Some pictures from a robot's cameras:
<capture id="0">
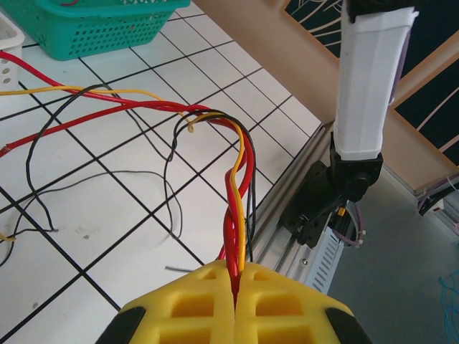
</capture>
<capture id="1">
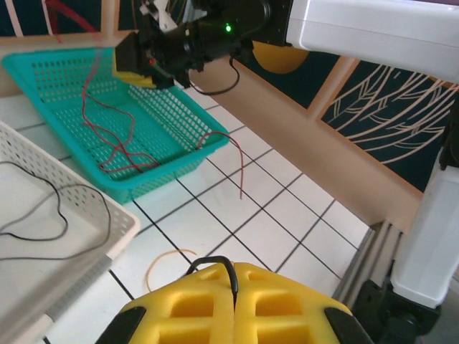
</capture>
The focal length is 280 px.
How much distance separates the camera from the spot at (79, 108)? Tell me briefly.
Close to 59.8 centimeters.
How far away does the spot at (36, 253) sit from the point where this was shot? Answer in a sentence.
It's about 38.2 centimeters away.
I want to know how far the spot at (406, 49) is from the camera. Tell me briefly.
Close to 25.2 centimeters.
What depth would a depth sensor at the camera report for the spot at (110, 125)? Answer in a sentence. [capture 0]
Its depth is about 39.6 centimeters.
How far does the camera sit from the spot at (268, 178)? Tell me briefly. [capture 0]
Depth: 49.4 centimeters.
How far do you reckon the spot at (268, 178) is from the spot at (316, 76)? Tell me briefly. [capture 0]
Around 36.8 centimeters.
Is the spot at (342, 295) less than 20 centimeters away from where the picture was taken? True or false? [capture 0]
false
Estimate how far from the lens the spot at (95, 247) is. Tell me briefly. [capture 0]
Depth: 30.3 centimeters.
